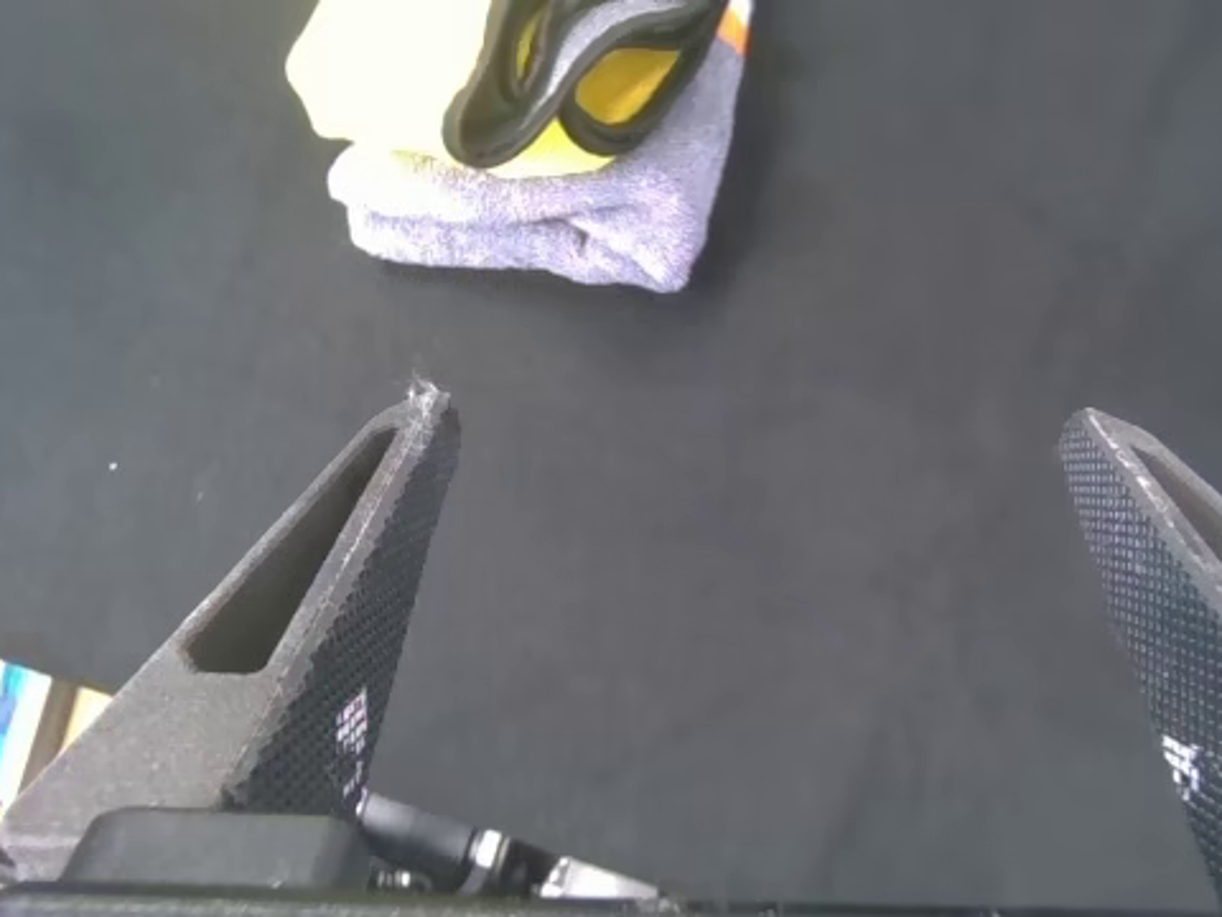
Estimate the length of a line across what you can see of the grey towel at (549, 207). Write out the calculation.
Actual size ~ 16.0 cm
Endpoints: (381, 257), (724, 157)
Size in pixels = sqrt((724 - 381)**2 + (257 - 157)**2) = 357 px
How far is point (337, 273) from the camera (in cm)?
38.7
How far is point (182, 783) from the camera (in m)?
0.070
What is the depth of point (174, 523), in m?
0.373
